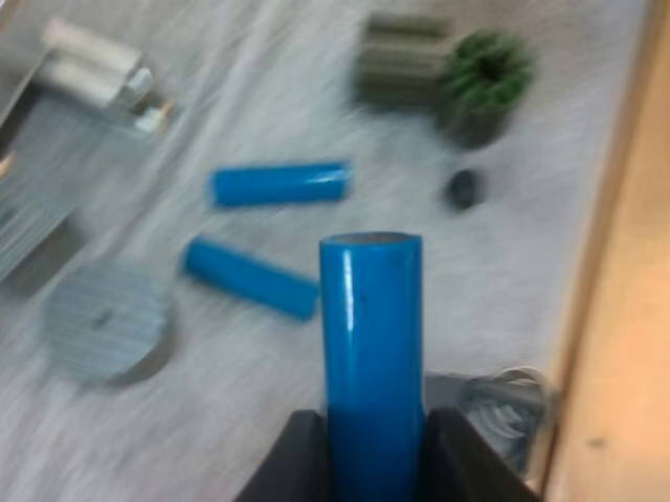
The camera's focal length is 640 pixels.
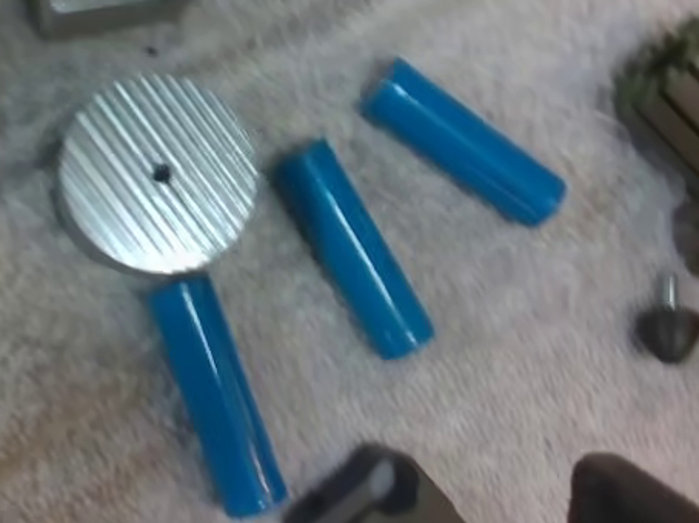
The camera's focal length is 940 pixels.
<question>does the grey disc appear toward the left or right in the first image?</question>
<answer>left</answer>
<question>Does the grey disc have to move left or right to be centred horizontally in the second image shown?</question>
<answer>right</answer>
